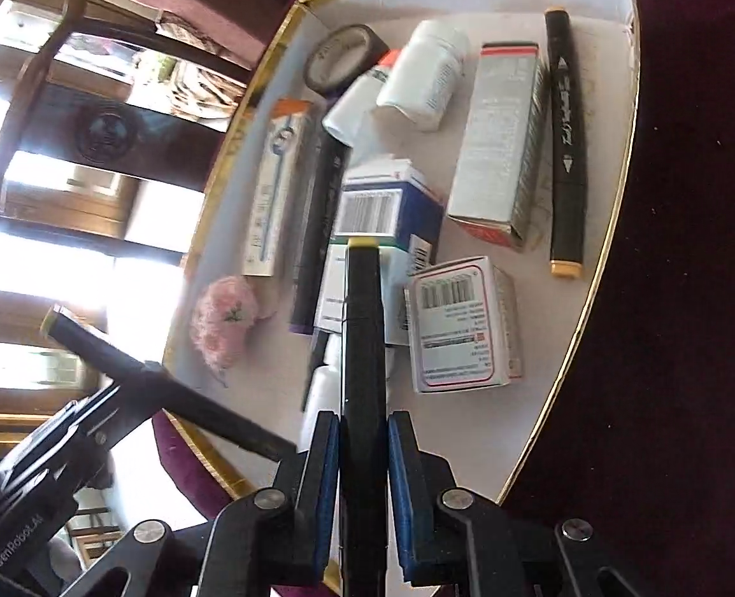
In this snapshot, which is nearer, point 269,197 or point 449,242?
point 449,242

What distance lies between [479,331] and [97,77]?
10.783 ft

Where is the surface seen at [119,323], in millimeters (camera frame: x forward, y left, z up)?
(2224, 1643, -138)

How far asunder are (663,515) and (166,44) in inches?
32.67

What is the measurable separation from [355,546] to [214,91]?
180.5 cm

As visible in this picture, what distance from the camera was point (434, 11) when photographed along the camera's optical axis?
20.0 cm

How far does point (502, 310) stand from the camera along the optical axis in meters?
0.14

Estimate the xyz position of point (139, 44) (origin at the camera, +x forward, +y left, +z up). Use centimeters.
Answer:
(49.6, 39.5, 45.8)

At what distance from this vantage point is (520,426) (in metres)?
0.15

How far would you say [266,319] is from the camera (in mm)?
249

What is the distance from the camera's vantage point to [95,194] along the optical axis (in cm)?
233.6

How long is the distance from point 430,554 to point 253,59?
157.7cm

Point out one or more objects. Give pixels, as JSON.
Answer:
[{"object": "tray", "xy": [597, 263]}]

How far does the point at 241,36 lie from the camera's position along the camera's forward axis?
1.07 m

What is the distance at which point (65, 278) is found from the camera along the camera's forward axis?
226.7 centimetres

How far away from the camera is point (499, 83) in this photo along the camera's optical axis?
0.487ft

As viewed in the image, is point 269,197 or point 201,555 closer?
point 201,555

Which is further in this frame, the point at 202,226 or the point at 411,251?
the point at 202,226
